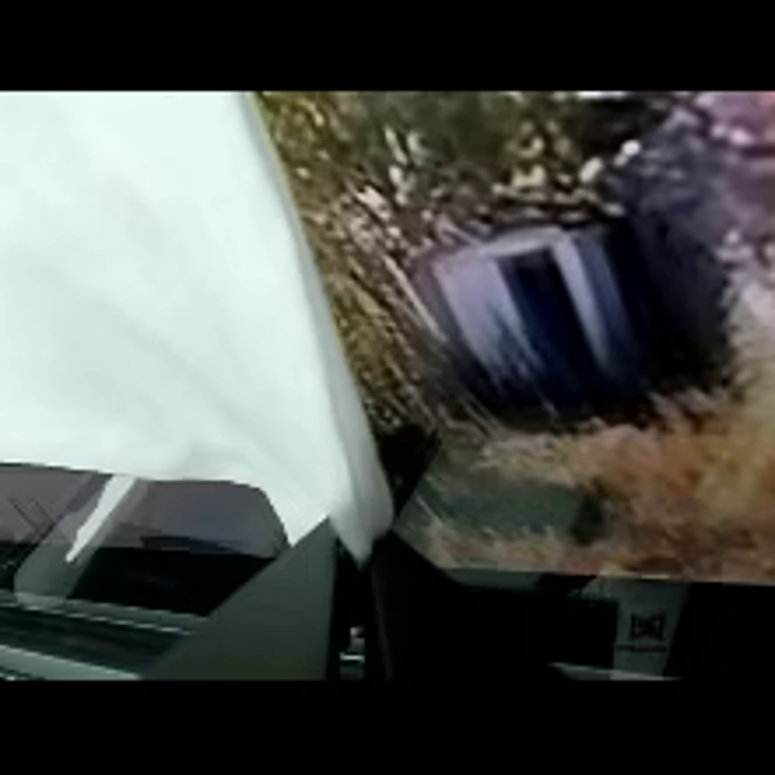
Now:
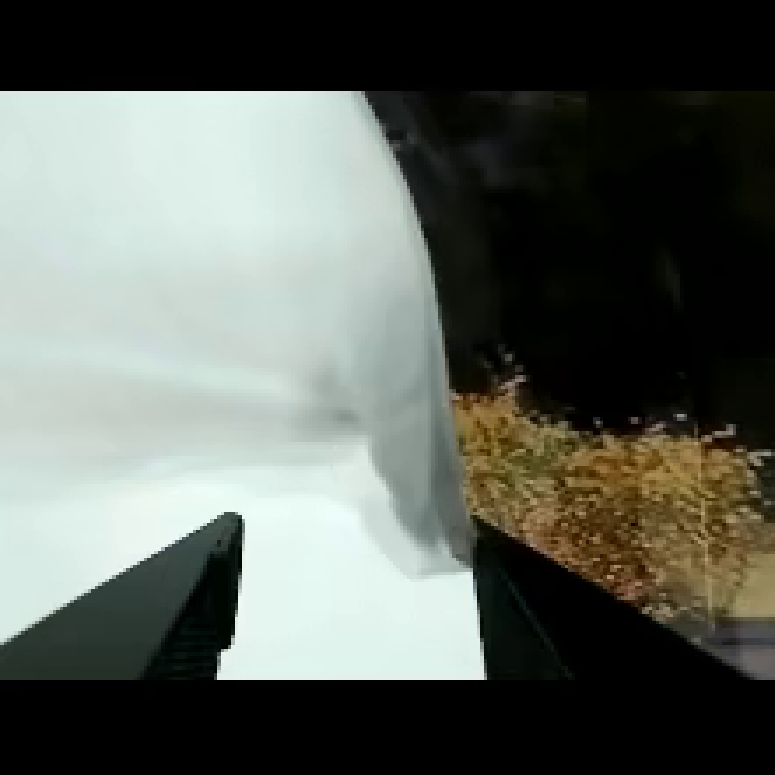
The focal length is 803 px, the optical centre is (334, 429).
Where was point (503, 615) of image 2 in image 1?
on the gripper
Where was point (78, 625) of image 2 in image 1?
on the gripper
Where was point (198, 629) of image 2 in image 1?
on the gripper
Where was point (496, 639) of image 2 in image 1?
on the gripper
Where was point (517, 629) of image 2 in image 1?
on the gripper
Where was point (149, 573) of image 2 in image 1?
on the gripper
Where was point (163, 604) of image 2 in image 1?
on the gripper
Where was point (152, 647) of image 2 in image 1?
on the gripper
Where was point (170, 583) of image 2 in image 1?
on the gripper
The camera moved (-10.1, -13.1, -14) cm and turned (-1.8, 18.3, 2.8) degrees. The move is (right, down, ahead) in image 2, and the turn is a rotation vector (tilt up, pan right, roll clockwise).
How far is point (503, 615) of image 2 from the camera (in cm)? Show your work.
Same point in image 1: it moves with the camera, so can't triangulate
Depth ≈ 13.9 cm
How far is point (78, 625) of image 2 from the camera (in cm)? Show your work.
Same point in image 1: it moves with the camera, so can't triangulate
Depth ≈ 11.2 cm
